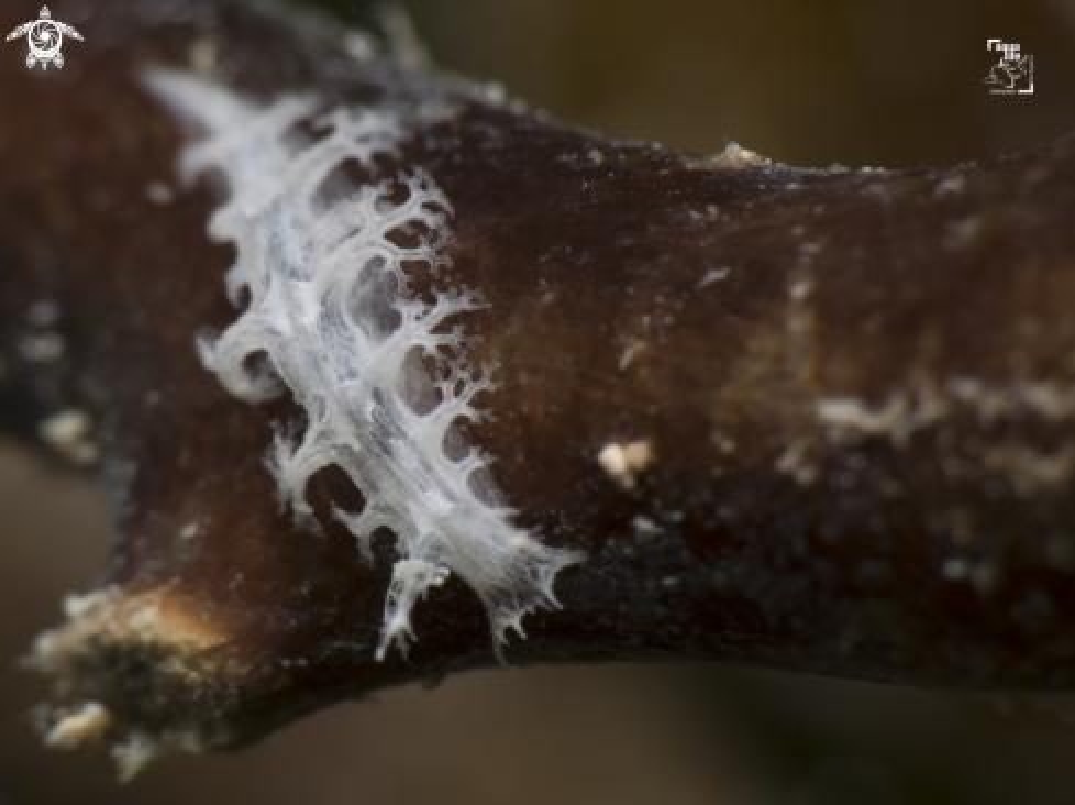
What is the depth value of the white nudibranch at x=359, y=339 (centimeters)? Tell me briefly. From the lens, the white nudibranch at x=359, y=339 is about 3 cm away.
